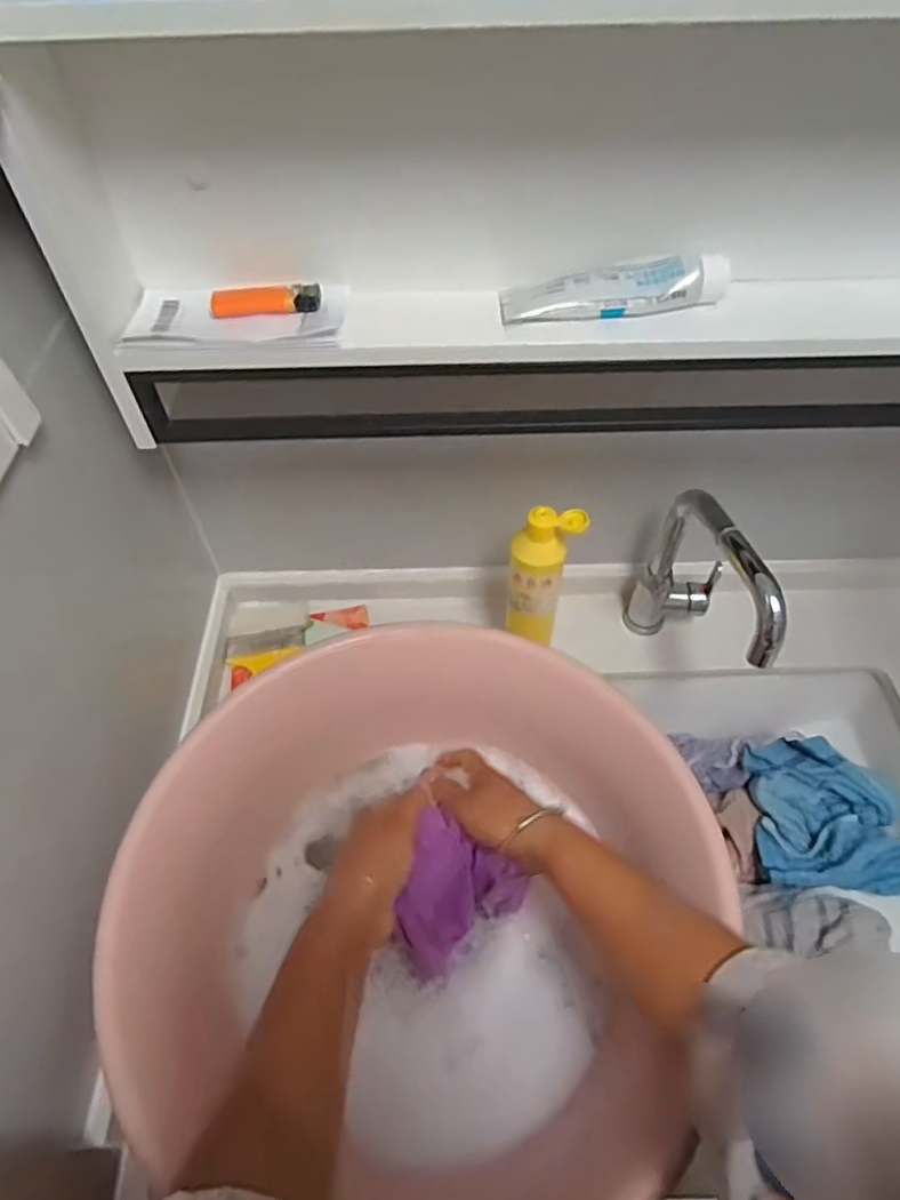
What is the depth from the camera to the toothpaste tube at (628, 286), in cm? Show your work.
Opposite edges: (499, 309), (730, 275)
Actual size across the view ≈ 17.2 cm
Size in the image = √((730 - 499)² + (309 - 275)²) = 233 px
Focal length ≈ 680 px
Distance = focal length × actual size / size in the image = 680 × 17.2 / 233 = 50.2 cm
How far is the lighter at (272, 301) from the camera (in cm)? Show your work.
Opposite edges: (209, 305), (321, 297)
Actual size across the view ≈ 8.4 cm
Size in the image = √((321 - 209)² + (305 - 297)²) = 112 px
Distance = focal length × actual size / size in the image = 680 × 8.4 / 112 = 51.0 cm
